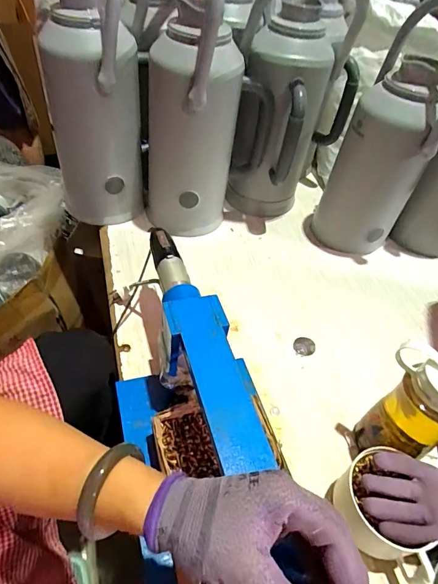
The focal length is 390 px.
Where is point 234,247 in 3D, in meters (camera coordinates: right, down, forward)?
(0.031, -0.090, 0.794)

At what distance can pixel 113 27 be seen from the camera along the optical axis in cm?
54.3

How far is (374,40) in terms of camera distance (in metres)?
0.841

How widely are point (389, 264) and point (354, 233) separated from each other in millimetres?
109

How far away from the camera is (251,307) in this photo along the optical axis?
696mm

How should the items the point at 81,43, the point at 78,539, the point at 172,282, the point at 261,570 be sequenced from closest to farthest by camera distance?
the point at 261,570 → the point at 172,282 → the point at 81,43 → the point at 78,539

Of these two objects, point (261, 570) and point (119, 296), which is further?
point (119, 296)

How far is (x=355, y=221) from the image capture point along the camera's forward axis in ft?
2.597

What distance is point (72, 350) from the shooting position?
1.842ft

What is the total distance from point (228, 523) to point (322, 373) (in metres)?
0.435

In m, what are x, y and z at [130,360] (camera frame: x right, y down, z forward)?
(-0.138, 0.107, 0.604)

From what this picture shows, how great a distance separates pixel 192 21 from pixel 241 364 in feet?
1.724

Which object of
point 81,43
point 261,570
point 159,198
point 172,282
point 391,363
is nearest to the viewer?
point 261,570

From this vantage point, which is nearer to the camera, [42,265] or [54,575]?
[54,575]

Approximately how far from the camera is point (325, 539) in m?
0.234

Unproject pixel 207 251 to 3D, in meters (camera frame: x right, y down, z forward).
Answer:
(-0.023, -0.079, 0.765)

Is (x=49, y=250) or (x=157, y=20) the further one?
(x=49, y=250)

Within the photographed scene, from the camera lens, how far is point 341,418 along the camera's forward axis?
590 millimetres

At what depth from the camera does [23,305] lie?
79.9cm

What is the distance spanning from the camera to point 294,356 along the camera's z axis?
65.4cm

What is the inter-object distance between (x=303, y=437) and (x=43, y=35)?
0.707 metres

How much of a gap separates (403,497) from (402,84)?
612mm

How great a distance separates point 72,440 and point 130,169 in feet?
2.147
